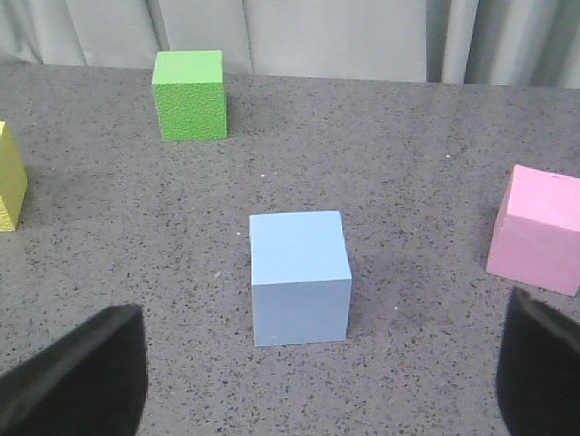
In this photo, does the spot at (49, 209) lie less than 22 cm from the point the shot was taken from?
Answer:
Nope
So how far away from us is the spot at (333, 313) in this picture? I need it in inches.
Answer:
Its depth is about 13.7 in.
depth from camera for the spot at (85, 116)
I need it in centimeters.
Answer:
Looks like 56.5 cm.
